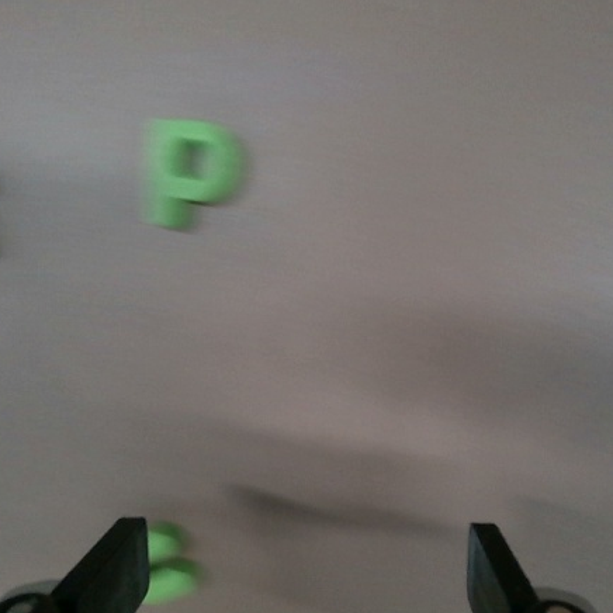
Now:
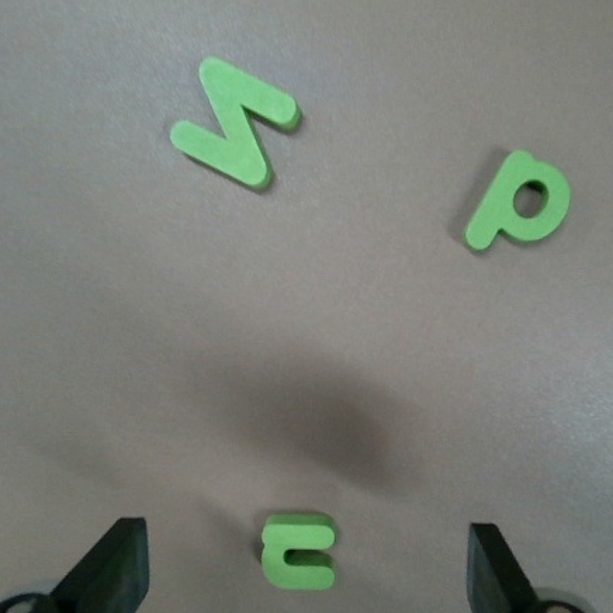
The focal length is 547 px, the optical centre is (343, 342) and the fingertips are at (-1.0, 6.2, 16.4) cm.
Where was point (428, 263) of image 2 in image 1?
[147, 258]
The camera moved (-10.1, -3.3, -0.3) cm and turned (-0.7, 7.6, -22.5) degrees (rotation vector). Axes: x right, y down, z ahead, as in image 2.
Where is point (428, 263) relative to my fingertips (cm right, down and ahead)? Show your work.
Match in image 1: (147, 258)
Lens distortion: small
Corrected for the turn = (147, 258) rotated by (0.7, -7.6, 22.5) degrees = (114, 159)
Shift in x = 114 - 428 = -314 px
Pixels from centre = 114 - 343 = -229 px
Depth = (focal length * move right - pixels from centre * move ahead) / shift = (547 * (-10.1) - (-229) * (-0.3)) / (-314) = (-5524.7 - 68.7) / (-314) = -5593.4 / (-314) = 17.8 cm
Right of the camera = (x - centre x) * depth / focal length = (428 - 343) * 17.8 / 547 = 2.8 cm
Down from the camera = (y - centre y) * depth / focal length = (263 - 342) * 17.8 / 547 = -2.6 cm
Offset = (right, down, depth) - fingertips = (2.8, -2.6, 17.8) - (-1.0, 6.2, 16.4) = (3.8, -8.8, 1.4) cm
Between the fingers? no
